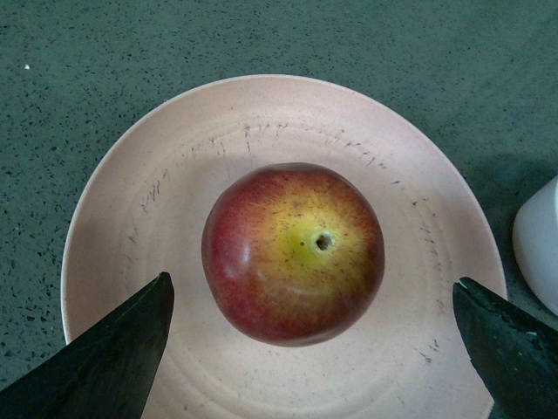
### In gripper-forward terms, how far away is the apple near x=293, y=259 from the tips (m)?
Roughly 0.020 m

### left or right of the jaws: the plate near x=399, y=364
Right

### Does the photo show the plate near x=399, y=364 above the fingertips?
No

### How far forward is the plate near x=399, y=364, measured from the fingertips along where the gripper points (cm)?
Roughly 4.1 cm

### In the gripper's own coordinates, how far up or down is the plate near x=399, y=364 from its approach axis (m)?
0.090 m down

